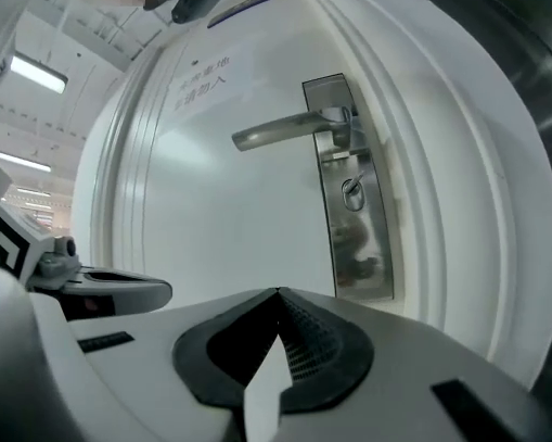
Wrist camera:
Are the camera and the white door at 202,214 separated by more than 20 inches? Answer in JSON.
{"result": false}
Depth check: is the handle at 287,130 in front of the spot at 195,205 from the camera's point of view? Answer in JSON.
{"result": true}
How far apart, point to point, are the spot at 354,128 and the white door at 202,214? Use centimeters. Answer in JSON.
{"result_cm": 26.8}
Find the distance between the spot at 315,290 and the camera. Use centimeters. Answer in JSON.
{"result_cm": 19.3}
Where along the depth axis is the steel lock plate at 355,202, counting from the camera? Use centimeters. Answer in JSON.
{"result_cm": 17.5}
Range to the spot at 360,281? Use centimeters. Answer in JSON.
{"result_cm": 16.9}
